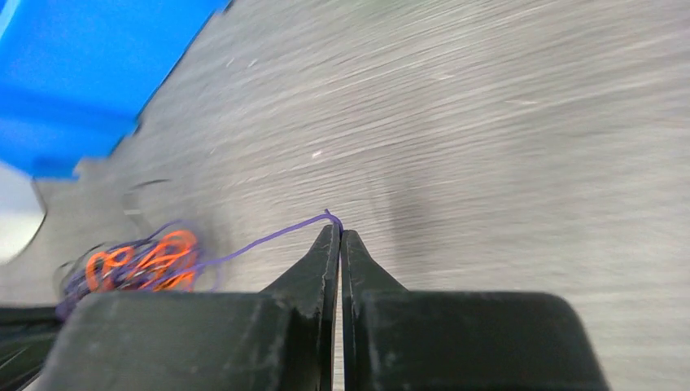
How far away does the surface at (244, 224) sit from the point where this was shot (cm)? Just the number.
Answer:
26.8
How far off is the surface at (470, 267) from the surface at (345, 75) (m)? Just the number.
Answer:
0.147
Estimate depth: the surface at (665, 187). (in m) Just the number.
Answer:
0.172
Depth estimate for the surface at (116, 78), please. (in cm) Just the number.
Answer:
26.7
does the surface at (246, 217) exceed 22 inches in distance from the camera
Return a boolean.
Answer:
False
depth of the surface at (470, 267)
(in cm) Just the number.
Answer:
20.5
